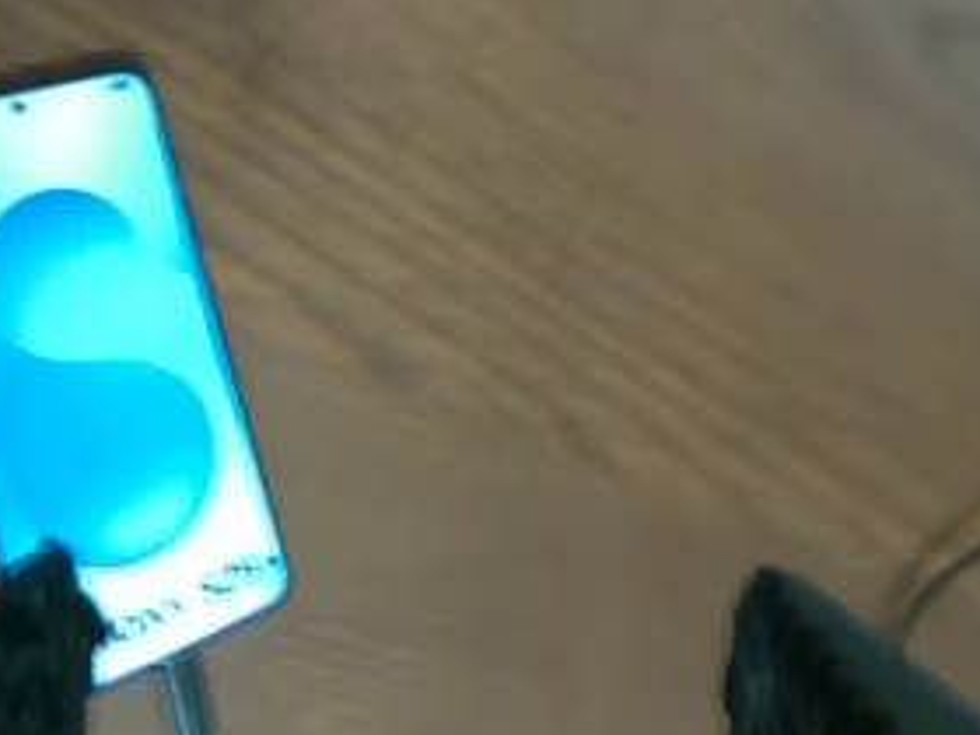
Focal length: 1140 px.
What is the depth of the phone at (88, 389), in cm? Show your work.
Physical size ≈ 16.1 cm
Opposite edges: (1, 82), (166, 661)
Size in the image = sqrt((166 - 1)^2 + (661 - 82)^2) = 602 px
Depth = focal length * physical size / size in the image = 1140 * 16.1 / 602 = 30.5 cm
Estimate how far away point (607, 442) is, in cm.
40.9
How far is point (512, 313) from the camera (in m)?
0.390
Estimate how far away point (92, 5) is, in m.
0.317
